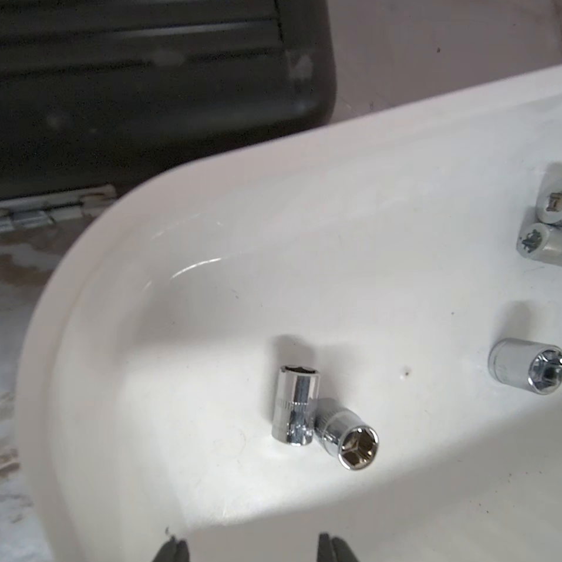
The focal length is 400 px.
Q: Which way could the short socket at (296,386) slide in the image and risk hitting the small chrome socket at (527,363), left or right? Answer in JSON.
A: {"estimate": "right"}
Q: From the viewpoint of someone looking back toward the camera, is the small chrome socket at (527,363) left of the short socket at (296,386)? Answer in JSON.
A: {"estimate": "yes"}
